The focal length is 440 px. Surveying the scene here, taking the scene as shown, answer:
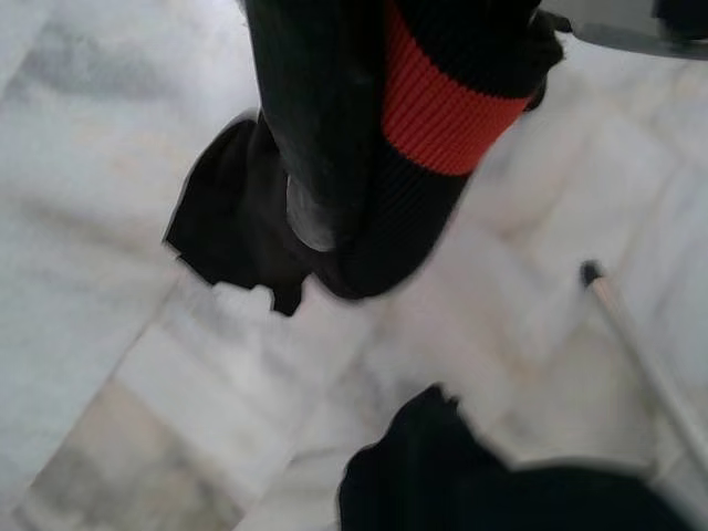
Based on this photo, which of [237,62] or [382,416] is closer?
[237,62]

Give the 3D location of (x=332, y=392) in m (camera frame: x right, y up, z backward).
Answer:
(-0.033, -0.183, -0.680)

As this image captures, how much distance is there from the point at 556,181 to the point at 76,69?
67.1 centimetres

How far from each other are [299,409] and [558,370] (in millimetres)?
414

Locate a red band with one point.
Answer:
(443, 111)

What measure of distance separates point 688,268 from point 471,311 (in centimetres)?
34.8

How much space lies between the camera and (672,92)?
62.9 centimetres

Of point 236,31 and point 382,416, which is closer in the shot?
point 236,31

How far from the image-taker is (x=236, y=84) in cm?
58.7

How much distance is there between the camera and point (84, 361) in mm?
643

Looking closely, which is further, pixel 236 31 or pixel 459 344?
pixel 459 344

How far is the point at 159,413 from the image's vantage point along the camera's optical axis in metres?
0.668

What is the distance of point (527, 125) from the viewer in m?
0.625

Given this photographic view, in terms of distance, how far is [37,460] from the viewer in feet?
2.196

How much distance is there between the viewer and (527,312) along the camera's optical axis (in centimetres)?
67.6

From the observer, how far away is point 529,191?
2.105ft

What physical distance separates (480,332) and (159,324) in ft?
1.563

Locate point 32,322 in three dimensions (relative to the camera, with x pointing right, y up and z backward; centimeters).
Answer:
(-45.8, -7.1, -62.7)
